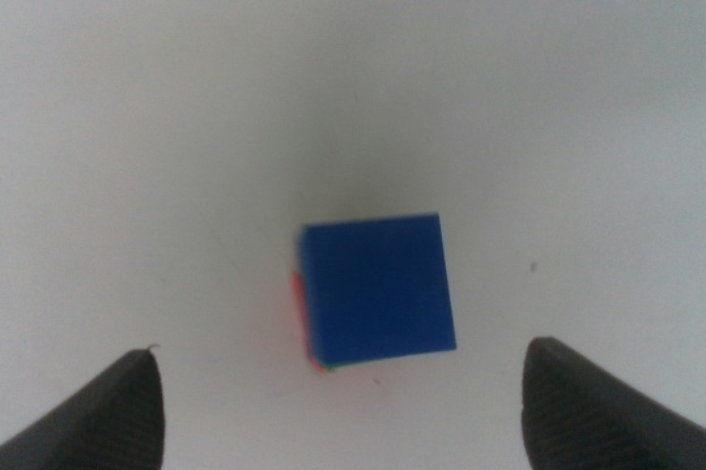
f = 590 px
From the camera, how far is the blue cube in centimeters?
Around 20.3 cm.
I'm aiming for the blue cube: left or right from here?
Right, I think.
